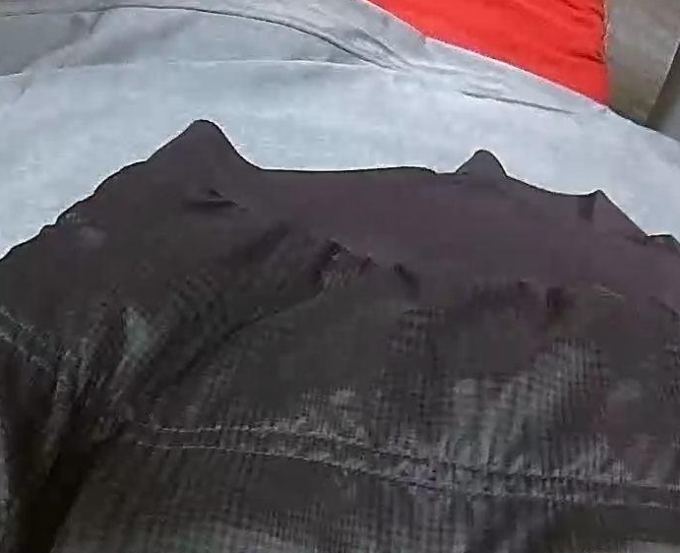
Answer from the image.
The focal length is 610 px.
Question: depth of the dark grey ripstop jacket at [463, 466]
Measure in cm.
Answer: 13.9 cm from the camera.

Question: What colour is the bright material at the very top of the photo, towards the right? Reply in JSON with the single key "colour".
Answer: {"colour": "red"}

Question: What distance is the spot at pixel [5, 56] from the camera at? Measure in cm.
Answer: It's roughly 42.9 cm from the lens.

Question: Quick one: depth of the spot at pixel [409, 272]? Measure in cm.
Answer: It's about 21.4 cm away.

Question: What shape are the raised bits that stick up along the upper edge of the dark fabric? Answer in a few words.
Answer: Rounded, pointed peaks

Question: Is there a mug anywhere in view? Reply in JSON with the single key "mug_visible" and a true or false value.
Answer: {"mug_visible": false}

